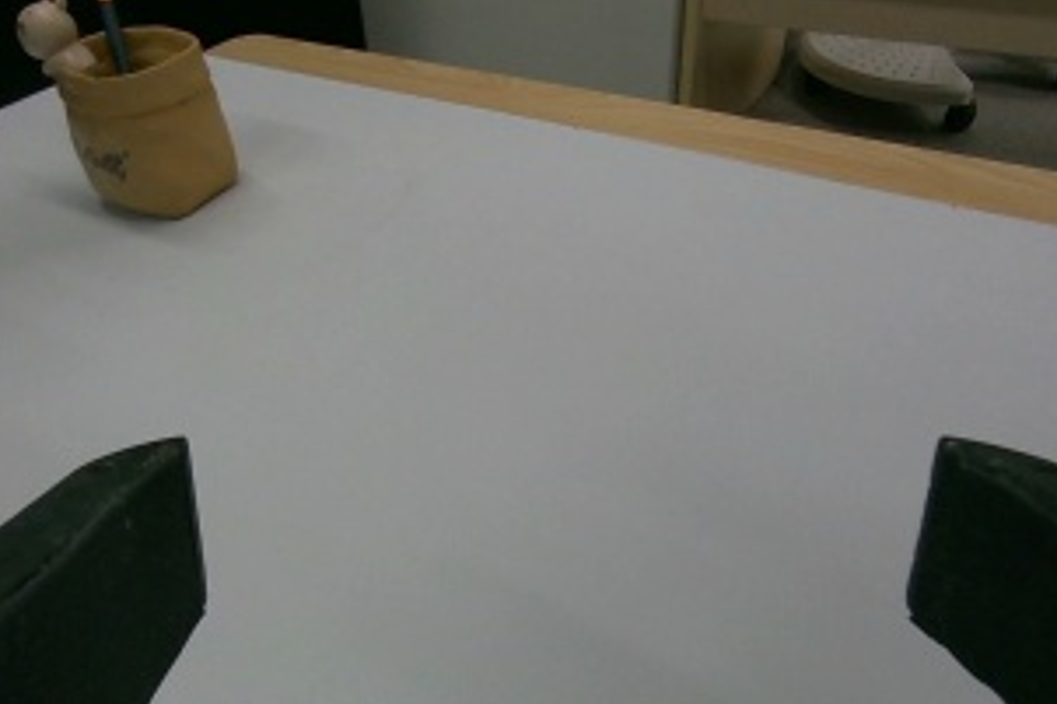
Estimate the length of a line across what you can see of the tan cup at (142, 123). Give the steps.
Actual size ≈ 7.6 cm
Edge pixels: (74, 147), (213, 99)
Apparent size = √((213 - 74)² + (147 - 99)²) = 147 px
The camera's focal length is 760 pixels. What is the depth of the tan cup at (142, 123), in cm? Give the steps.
Distance = focal length · actual size / apparent size = 760 · 7.6 / 147 = 39.3 cm
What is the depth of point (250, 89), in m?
0.537
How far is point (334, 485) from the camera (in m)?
0.261
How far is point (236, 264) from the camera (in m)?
0.369
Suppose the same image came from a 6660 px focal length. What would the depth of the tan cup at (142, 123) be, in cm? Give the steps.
Distance = focal length · actual size / apparent size = 6660 · 7.6 / 147 = 344.3 cm
